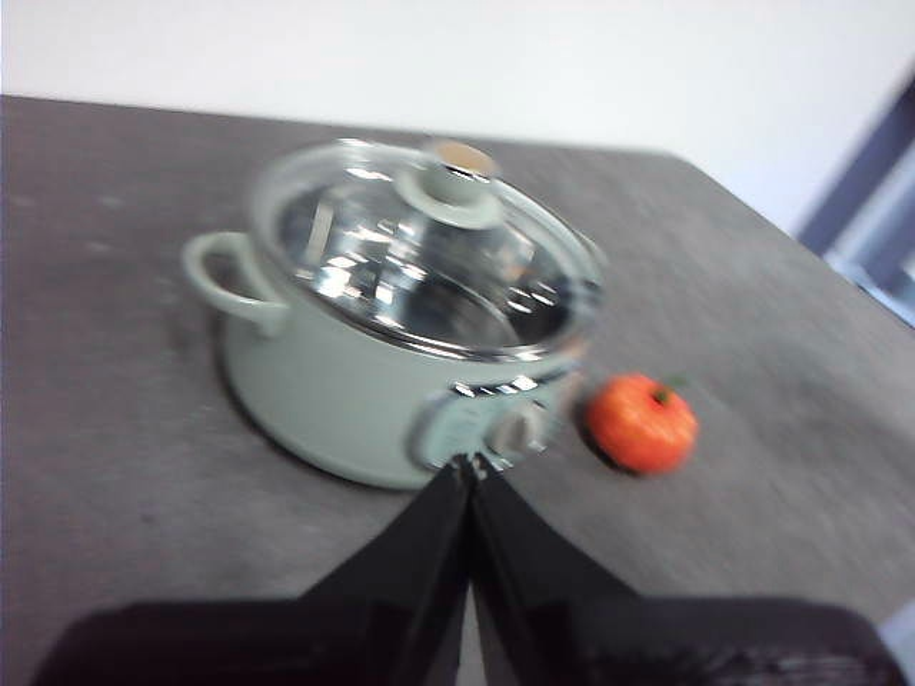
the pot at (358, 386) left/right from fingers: left 61 millimetres
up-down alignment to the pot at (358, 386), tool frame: down 76 millimetres
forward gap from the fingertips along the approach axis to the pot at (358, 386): 213 millimetres
